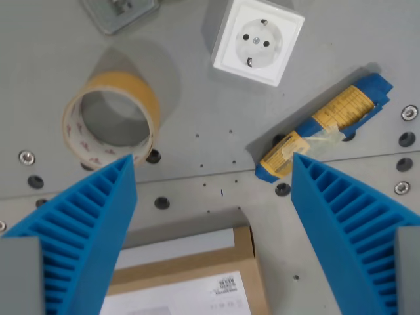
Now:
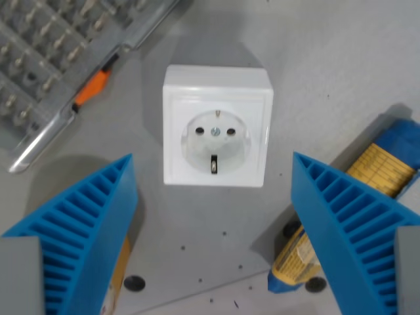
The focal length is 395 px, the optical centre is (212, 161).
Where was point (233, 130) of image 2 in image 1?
[268, 43]
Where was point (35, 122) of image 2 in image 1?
[129, 2]
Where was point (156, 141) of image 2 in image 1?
[206, 44]
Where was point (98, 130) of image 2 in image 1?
[168, 24]
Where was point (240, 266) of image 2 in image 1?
[234, 161]
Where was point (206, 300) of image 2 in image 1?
[201, 183]
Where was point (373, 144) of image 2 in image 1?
[351, 85]
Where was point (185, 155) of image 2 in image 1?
[235, 47]
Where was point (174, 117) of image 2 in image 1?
[237, 18]
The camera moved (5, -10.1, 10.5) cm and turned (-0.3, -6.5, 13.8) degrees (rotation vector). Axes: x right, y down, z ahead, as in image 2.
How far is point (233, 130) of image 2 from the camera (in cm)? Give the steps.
In image 1: (268, 43)
Lens distortion: small
Without the rotation = (268, 43) rotated by (0.3, 6.5, -13.8) degrees = (283, 23)
Shift in y = 23 - 130 = -107 px
Pixels from centre = 23 - 161 = -138 px
Depth = (focal length * move down - pixels from centre * move ahead) / shift = (395 * (-10.1) - (-138) * 10.5) / (-107) = (-3989.5 - (-1449)) / (-107) = -2540.5 / (-107) = 23.7 cm
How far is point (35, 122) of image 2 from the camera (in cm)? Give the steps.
In image 1: (129, 2)
Lens distortion: small
Without the rotation = (129, 2) rotated by (0.3, 6.5, -13.8) degrees = (140, 22)
Shift in x = 140 - 35 = 105 px
Pixels from centre = 140 - 212 = -72 px
Depth = (focal length * move right - pixels from centre * move ahead) / shift = (395 * 5 - (-72) * 10.5) / 105 = (1975 - (-756)) / 105 = 2731 / 105 = 26.0 cm
